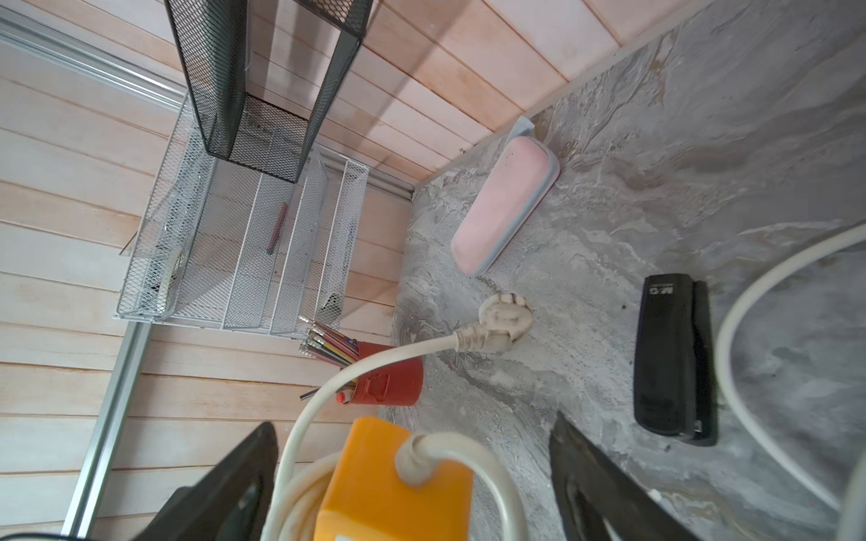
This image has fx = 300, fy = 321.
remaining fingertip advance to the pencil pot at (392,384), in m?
0.285
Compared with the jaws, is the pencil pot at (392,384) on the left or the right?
left
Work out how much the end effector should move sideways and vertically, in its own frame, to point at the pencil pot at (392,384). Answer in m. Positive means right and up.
(-0.040, -0.278)
